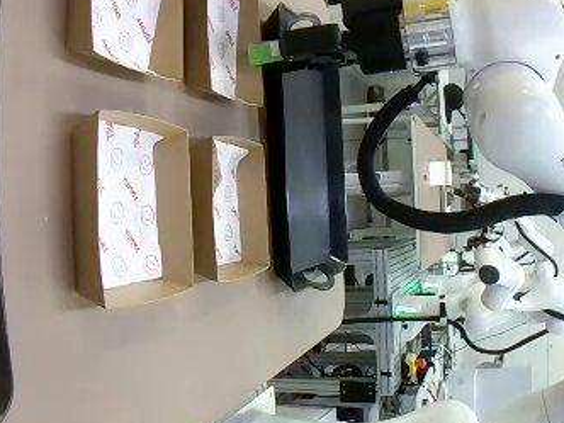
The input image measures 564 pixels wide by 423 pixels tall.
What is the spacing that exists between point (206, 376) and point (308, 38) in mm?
378

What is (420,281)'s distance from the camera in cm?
292.8

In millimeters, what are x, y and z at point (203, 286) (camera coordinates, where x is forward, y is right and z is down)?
(620, -81, 75)

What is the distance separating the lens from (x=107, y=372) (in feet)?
1.516

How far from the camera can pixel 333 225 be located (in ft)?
3.380

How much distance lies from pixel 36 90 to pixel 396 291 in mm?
2340

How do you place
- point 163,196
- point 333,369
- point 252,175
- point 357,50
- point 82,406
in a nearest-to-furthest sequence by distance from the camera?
point 82,406 → point 163,196 → point 357,50 → point 252,175 → point 333,369

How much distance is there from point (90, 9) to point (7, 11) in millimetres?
75

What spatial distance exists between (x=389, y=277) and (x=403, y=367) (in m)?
0.417

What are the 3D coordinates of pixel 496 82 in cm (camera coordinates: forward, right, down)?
(58.5, 21.4, -13.2)

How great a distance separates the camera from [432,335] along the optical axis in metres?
2.947

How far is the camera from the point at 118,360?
474 millimetres

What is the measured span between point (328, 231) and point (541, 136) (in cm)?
50.6

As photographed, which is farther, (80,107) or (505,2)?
(505,2)

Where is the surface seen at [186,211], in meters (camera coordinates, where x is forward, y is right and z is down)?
(0.563, -0.089, -0.001)

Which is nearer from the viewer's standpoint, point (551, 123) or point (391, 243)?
point (551, 123)

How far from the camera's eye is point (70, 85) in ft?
1.442

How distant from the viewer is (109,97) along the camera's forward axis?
48.6 cm

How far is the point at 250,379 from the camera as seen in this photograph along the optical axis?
0.709 meters

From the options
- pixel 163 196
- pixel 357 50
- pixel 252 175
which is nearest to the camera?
pixel 163 196

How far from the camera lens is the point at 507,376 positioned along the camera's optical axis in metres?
2.466

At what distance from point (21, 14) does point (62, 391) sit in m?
0.267

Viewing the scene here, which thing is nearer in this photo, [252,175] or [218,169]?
[218,169]
